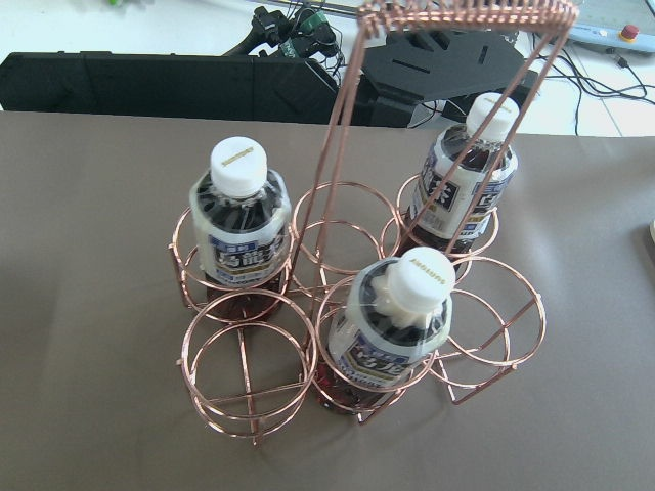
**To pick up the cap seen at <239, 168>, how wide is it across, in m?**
A gripper closing on the cap seen at <239, 168> needs an opening of about 0.030 meters.

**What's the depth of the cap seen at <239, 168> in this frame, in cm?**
The camera is separated from the cap seen at <239, 168> by 25.8 centimeters.

